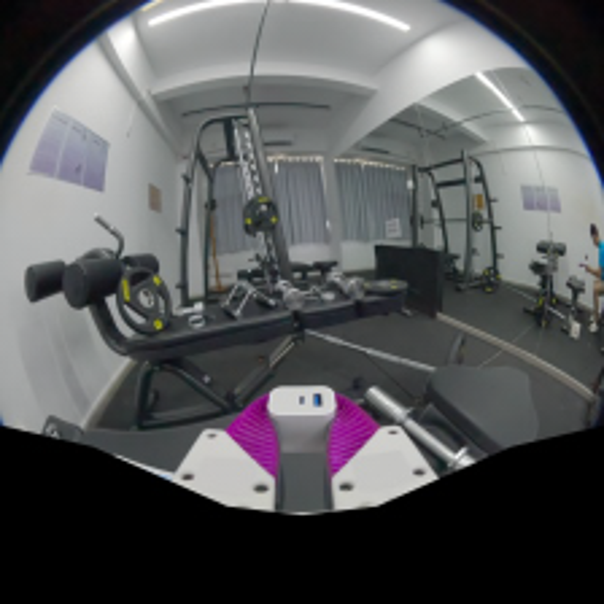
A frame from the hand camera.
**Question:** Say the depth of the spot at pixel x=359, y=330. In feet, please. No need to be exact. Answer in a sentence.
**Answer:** The distance from the camera to the spot at pixel x=359, y=330 is 7 ft.

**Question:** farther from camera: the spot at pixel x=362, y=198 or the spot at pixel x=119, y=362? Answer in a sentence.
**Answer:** Of the spot at pixel x=362, y=198 and the spot at pixel x=119, y=362, the camera is farther from the spot at pixel x=362, y=198.

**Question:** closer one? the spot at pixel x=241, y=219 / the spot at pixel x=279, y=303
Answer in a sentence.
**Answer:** Looking at the spot at pixel x=241, y=219 and the spot at pixel x=279, y=303, the camera sits closer to the spot at pixel x=279, y=303.

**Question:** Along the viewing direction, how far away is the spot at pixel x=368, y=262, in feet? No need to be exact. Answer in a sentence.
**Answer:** Seen from the camera, the spot at pixel x=368, y=262 lies at a depth of 16 ft.

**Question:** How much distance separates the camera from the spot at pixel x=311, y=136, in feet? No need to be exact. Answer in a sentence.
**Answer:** The camera is separated from the spot at pixel x=311, y=136 by 13 ft.

